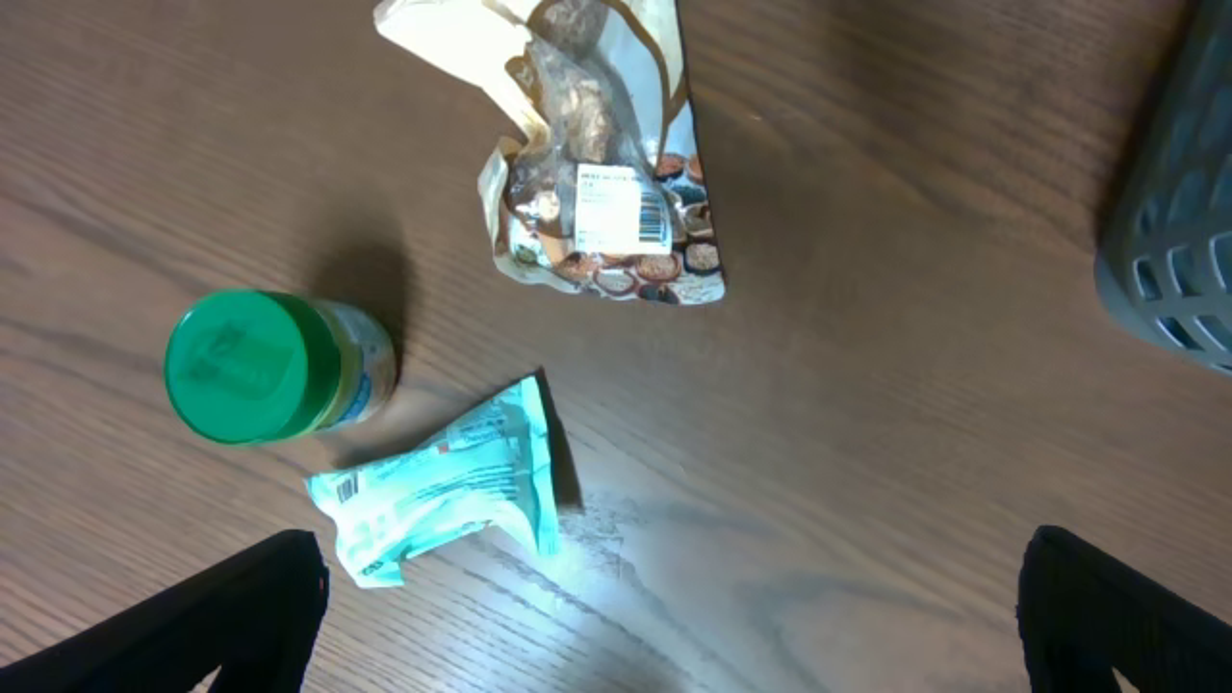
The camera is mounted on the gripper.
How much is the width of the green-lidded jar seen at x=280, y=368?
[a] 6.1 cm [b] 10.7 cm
a
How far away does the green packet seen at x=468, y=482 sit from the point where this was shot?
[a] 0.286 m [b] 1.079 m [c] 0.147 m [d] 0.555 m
a
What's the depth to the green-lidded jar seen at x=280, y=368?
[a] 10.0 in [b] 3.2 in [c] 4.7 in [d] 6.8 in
a
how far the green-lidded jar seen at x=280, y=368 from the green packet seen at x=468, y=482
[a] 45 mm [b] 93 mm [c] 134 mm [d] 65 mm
b
